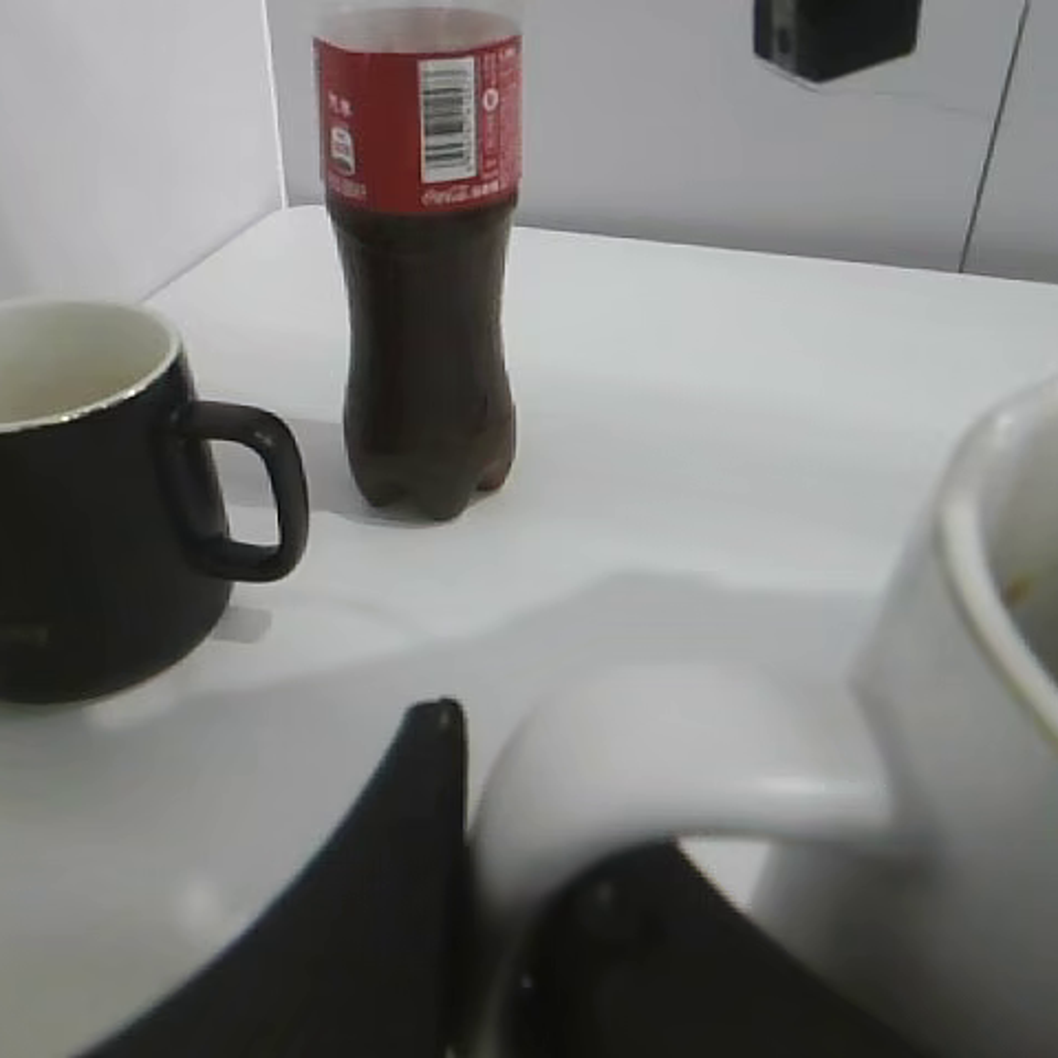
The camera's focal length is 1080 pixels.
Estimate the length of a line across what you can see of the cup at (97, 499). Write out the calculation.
Real span ≈ 11.6 cm
Opposite edges: (48, 300), (142, 677)
Apparent span = √((142 - 48)² + (677 - 300)²) = 389 px
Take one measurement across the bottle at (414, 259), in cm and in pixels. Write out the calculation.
Real span ≈ 5.0 cm
Opposite edges: (343, 261), (504, 258)
Apparent span = √((504 - 343)² + (261 - 258)²) = 161 px
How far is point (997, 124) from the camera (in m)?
0.539
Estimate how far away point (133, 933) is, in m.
0.244
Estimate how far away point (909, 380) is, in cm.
46.5
